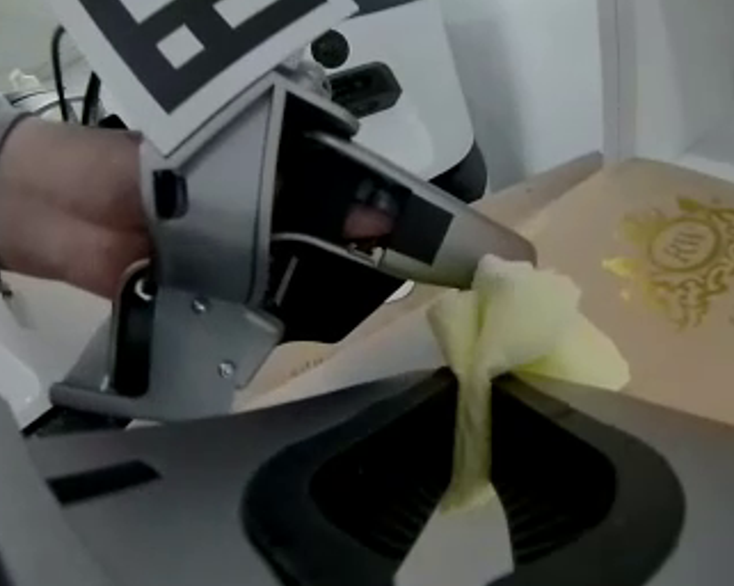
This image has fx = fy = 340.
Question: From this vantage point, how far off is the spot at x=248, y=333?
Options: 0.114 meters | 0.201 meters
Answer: 0.114 meters

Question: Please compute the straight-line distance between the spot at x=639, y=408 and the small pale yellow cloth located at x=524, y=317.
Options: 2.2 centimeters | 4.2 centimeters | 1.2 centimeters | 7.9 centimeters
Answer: 4.2 centimeters

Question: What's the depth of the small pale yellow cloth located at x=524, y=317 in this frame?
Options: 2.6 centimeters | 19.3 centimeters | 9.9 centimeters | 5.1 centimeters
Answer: 9.9 centimeters

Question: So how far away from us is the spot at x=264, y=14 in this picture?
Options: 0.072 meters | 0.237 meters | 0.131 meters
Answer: 0.072 meters

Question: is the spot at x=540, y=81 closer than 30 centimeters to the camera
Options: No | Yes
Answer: No

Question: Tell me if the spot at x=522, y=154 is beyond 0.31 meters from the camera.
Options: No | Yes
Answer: Yes

